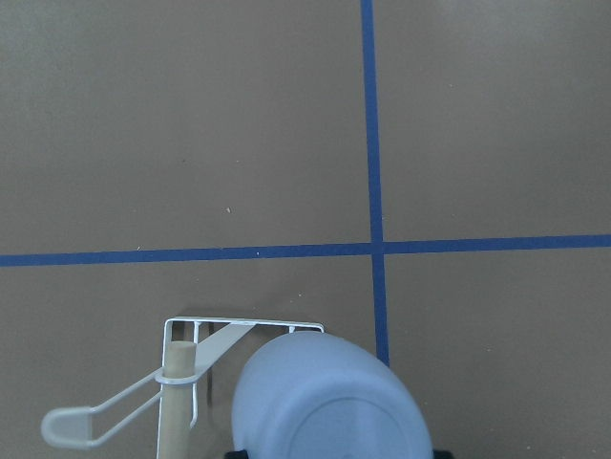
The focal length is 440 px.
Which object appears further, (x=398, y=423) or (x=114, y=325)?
(x=114, y=325)

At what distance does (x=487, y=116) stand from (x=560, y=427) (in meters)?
0.260

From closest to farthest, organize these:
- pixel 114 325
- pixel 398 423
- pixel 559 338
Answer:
pixel 398 423 < pixel 559 338 < pixel 114 325

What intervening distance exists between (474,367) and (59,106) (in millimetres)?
426

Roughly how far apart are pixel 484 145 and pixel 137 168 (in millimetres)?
299

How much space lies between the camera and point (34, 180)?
39.7 centimetres

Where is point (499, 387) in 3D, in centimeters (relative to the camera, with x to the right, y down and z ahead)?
(15.7, 12.7, 35.9)

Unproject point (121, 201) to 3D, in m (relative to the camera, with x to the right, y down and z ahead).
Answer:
(-0.162, -0.027, 0.390)

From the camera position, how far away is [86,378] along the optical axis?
0.383 metres

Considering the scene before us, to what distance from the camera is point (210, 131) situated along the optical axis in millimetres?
388

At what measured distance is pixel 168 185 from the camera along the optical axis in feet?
1.273

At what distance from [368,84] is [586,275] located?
239 millimetres

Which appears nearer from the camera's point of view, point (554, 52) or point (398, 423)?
point (398, 423)

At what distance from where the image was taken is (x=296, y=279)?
37.6 cm

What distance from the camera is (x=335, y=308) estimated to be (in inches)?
14.64

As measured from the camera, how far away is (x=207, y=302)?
37.9 centimetres

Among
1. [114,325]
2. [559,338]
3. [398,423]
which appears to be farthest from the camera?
[114,325]

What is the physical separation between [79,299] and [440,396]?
0.318 m

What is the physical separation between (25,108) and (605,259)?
0.519m

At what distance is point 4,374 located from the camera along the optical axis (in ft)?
1.275

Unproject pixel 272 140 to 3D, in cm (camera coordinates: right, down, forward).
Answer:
(-2.9, -7.9, 38.4)

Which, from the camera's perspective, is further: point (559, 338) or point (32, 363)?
point (32, 363)

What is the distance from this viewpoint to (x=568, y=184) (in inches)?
14.35
